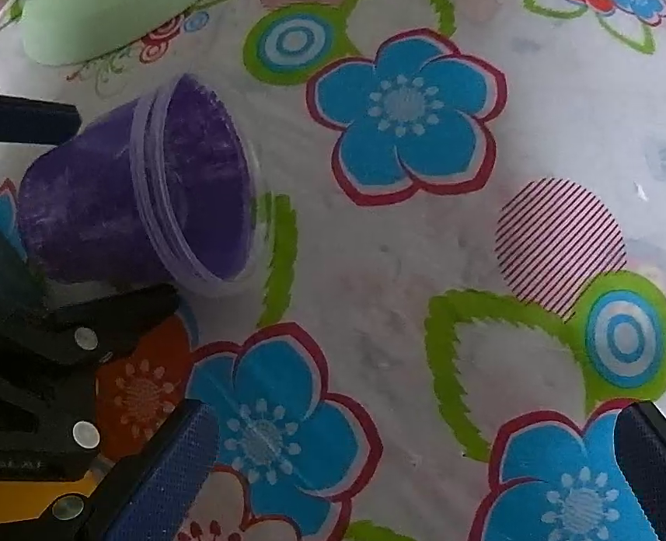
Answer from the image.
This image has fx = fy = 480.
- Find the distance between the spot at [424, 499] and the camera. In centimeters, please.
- around 14.5 centimeters
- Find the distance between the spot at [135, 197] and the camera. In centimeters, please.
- around 12.7 centimeters
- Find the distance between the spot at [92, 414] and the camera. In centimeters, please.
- around 11.0 centimeters
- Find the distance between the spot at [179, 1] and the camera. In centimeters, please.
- around 23.1 centimeters
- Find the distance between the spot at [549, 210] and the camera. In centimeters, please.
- around 17.0 centimeters
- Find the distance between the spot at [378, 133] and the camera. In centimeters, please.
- around 19.0 centimeters
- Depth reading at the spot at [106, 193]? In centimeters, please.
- around 13.0 centimeters
